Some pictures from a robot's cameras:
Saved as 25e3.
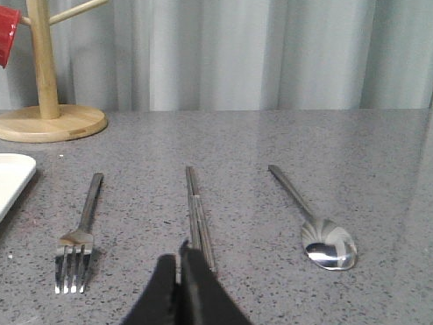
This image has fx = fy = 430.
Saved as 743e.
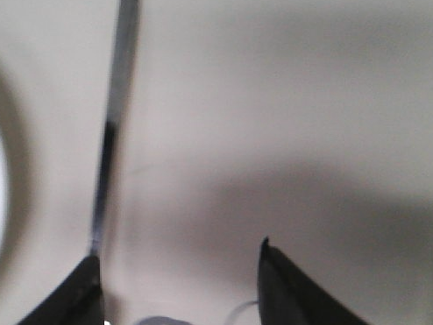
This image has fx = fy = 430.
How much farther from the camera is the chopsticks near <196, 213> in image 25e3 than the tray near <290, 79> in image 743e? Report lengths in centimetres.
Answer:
17 cm
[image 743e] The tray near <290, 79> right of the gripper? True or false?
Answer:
true
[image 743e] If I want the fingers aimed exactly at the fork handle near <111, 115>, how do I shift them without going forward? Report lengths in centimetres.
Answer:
3 cm to the left; 2 cm up
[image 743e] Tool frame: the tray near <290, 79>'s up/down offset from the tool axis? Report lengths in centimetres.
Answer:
4 cm up
